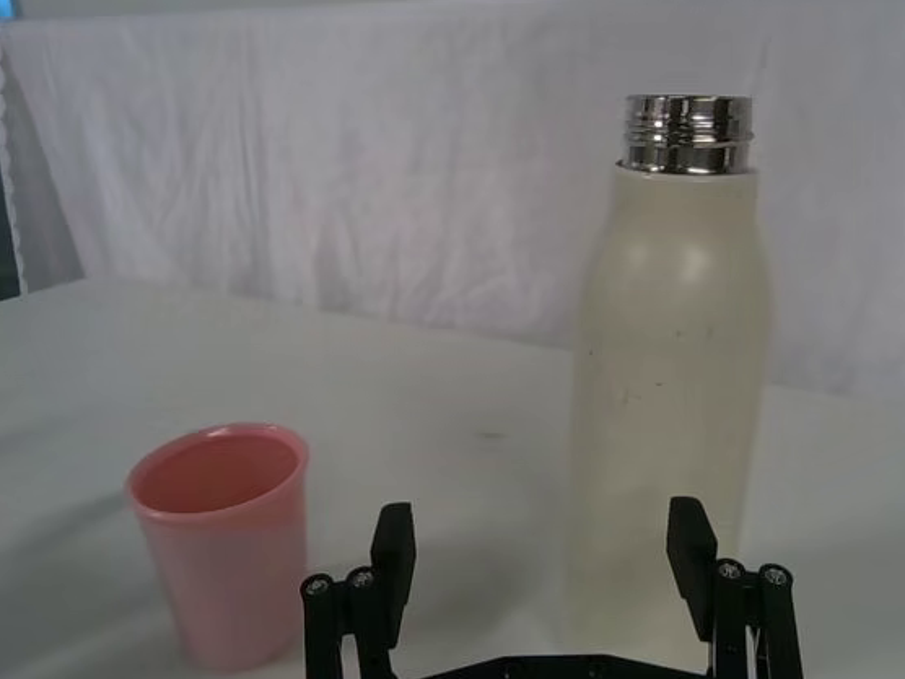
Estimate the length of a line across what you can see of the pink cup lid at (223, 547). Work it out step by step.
Physical size ≈ 6.0 cm
Edges: (148, 547), (306, 547)
Apparent size = 306 - 148 = 158 px
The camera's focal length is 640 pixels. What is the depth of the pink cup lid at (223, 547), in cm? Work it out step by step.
Distance = focal length * physical size / apparent size = 640 * 6.0 / 158 = 24.3 cm
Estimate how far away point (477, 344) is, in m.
0.604
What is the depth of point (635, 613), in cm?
24.1
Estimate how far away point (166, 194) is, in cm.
79.9
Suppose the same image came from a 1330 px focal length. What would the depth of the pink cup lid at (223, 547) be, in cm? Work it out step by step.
Distance = focal length * physical size / apparent size = 1330 * 6.0 / 158 = 50.5 cm
